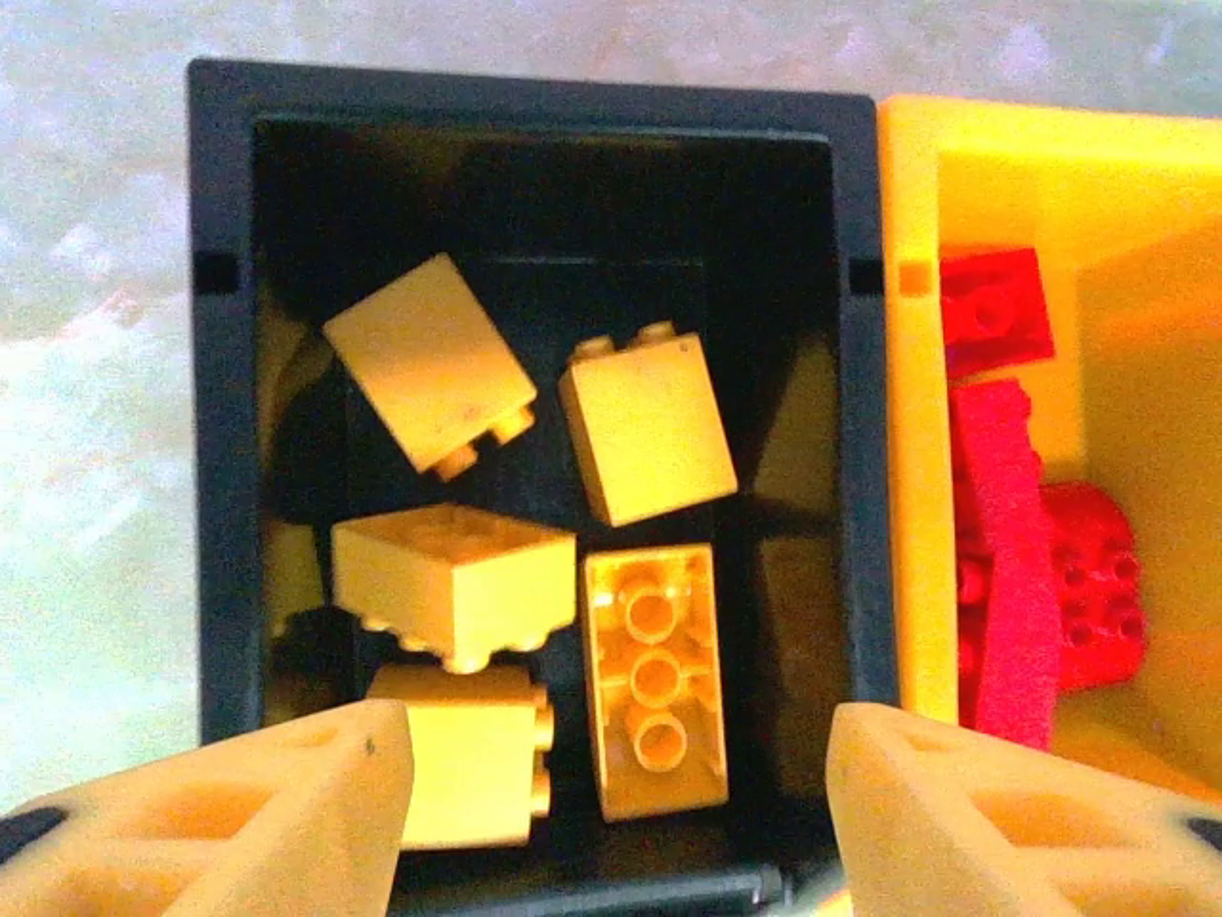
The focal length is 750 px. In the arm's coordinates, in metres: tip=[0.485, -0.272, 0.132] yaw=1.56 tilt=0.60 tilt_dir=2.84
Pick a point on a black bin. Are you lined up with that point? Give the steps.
Black bin: pixel (226, 383)
Going straight down, the gripper lands at: (560, 616)
Offset right in the image: about -0.057 m
Offset up in the image: about 0.042 m
Image right, in the arm's axes = (cos(yaw), sin(yaw)) = (cos(1.56), sin(1.56)) = (0.011, 1.000)
Image up, in the arm's axes = (-sin(yaw), cos(yaw)) = (-1.000, 0.011)
Move = offset right * image right + offset up * image up = -0.057 * (0.011, 1.000) + 0.042 * (-1.000, 0.011) = (-0.043, -0.057) m
Target = tip + move = (0.485, -0.272) + (-0.043, -0.057) = (0.442, -0.329) m
Distance to move = sqrt((-0.043)^2 + (-0.057)^2) = 0.071 m
Lined up (within 0.02 m)? 0.071 >= 0.02, so no
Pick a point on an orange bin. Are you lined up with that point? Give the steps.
Orange bin: pixel (911, 478)
Going straight down, the gripper lands at: (560, 616)
Offset right in the image: about 0.061 m
Offset up in the image: about 0.029 m
Image right, in the arm's axes = (cos(yaw), sin(yaw)) = (cos(1.56), sin(1.56)) = (0.011, 1.000)
Image up, in the arm's axes = (-sin(yaw), cos(yaw)) = (-1.000, 0.011)
Move = offset right * image right + offset up * image up = 0.061 * (0.011, 1.000) + 0.029 * (-1.000, 0.011) = (-0.028, 0.061) m
Target = tip + move = (0.485, -0.272) + (-0.028, 0.061) = (0.457, -0.211) m
Distance to move = sqrt((-0.028)^2 + 0.061^2) = 0.067 m
Lined up (within 0.02 m)? 0.067 >= 0.02, so no
